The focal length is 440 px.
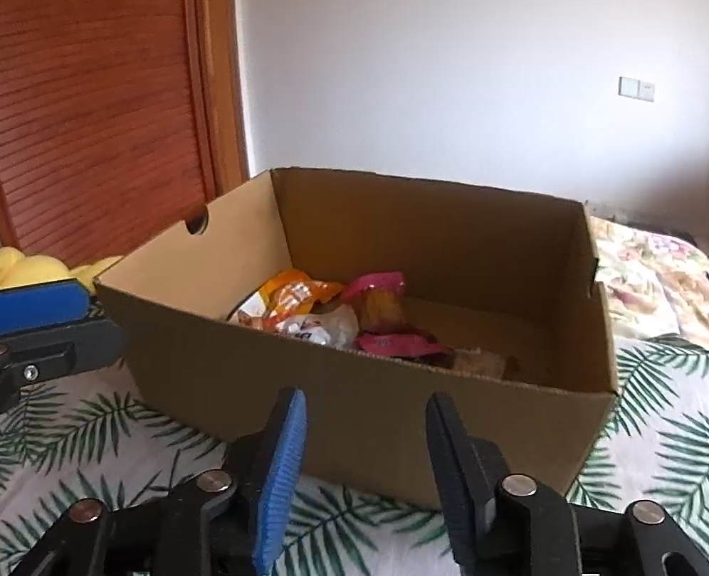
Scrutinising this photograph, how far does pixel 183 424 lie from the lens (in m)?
0.31

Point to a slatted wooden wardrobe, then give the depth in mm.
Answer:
(56, 65), 700 mm

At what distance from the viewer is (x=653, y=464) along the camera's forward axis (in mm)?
243

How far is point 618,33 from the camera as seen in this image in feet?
4.53

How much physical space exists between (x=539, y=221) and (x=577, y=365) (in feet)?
0.53

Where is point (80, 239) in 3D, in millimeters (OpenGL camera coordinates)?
(-643, 113, -883)

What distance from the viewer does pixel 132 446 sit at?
286 millimetres

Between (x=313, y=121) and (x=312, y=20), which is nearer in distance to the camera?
(x=312, y=20)

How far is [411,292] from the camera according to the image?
438 millimetres

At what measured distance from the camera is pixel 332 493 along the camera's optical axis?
0.845ft

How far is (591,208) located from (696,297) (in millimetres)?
1097

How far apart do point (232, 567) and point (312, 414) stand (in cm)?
16.3

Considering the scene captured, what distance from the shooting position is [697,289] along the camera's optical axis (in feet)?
2.83

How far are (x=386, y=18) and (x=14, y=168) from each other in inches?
66.07

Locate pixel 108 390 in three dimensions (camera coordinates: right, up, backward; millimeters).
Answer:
(-218, -91, -337)

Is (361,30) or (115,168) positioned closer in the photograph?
(115,168)

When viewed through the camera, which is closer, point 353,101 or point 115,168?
point 115,168

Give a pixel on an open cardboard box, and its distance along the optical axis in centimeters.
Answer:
(362, 420), 21.1 centimeters

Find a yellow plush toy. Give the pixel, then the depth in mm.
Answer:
(20, 271), 608 mm

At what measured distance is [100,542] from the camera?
5.6 cm
